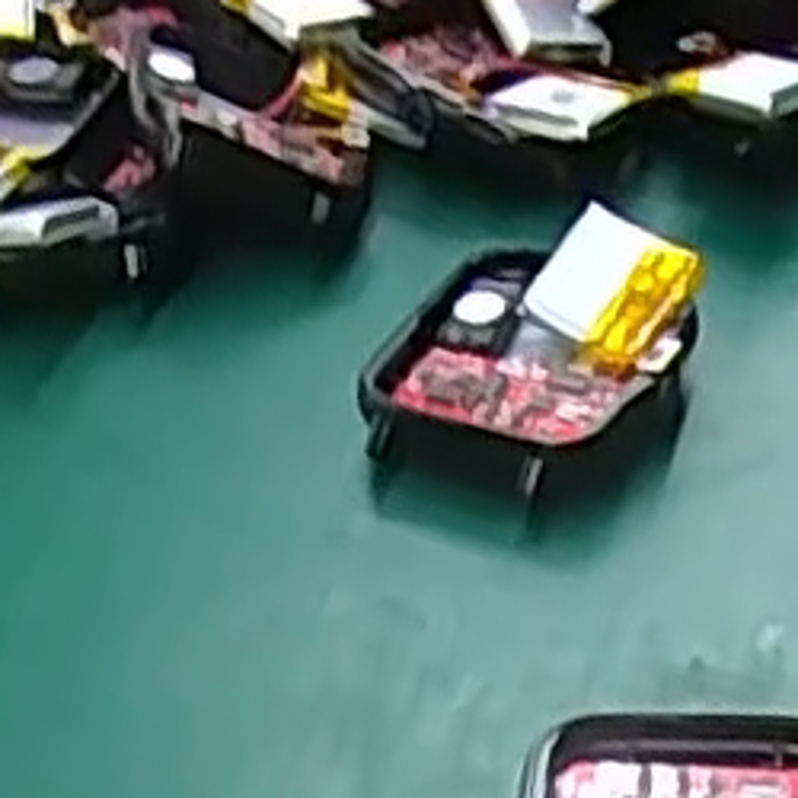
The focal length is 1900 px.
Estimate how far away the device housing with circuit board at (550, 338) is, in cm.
25.9
